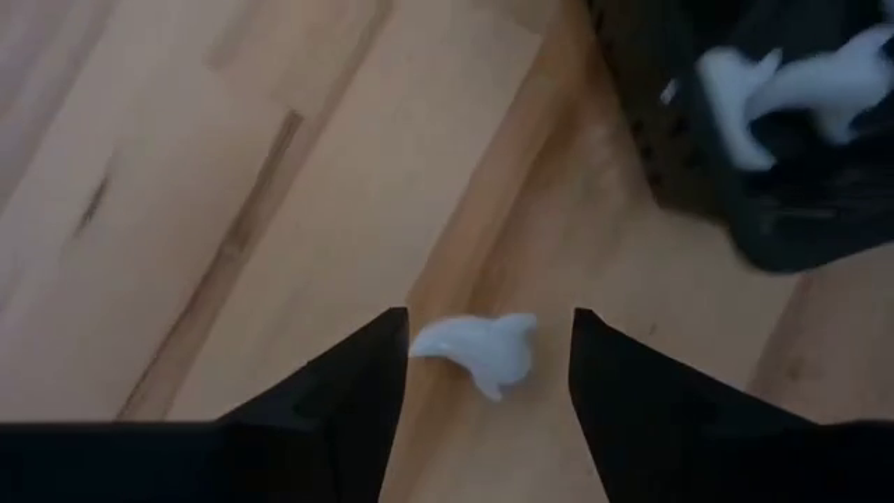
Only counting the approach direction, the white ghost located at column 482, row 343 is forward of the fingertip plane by six millimetres.
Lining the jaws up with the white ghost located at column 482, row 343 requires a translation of two millimetres to the left and six millimetres down.
